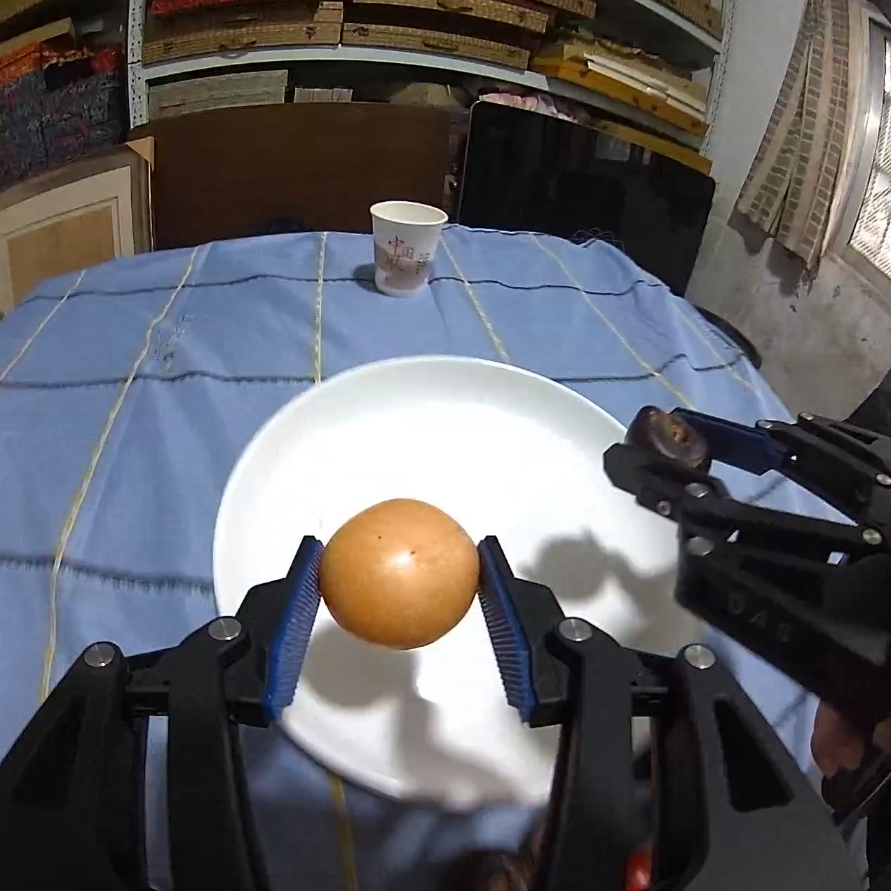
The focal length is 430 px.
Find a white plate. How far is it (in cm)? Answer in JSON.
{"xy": [405, 415], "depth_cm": 27.2}
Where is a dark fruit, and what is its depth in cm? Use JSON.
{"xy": [666, 436], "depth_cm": 14.7}
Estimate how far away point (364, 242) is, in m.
0.496
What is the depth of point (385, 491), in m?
0.242
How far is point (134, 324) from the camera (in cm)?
34.8
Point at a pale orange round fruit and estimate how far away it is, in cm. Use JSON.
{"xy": [399, 573], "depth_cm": 9.6}
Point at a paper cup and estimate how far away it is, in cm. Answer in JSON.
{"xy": [406, 248], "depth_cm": 37.0}
